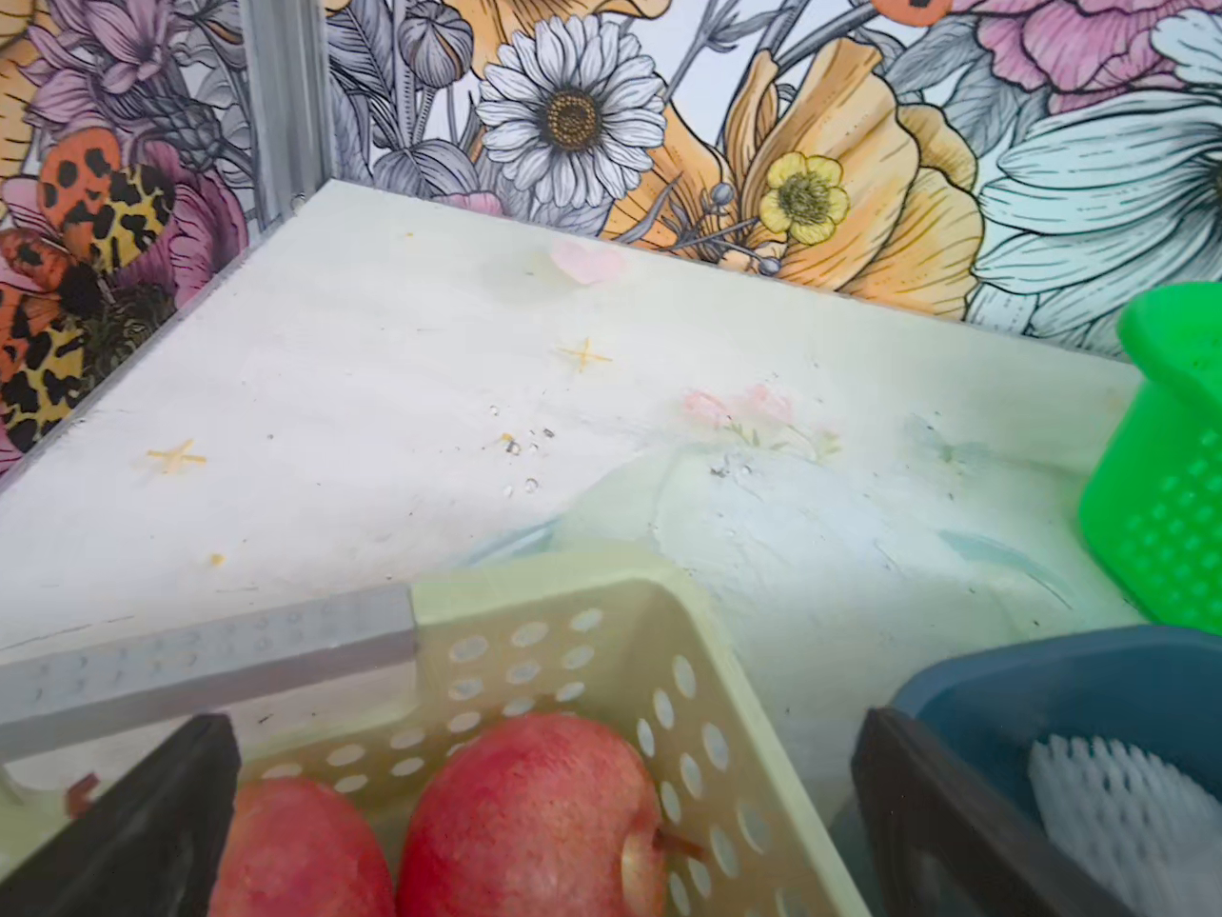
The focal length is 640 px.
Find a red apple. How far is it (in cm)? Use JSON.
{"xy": [531, 857], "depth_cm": 13.0}
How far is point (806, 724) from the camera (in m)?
0.220
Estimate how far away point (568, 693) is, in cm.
16.4
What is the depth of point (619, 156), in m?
0.450
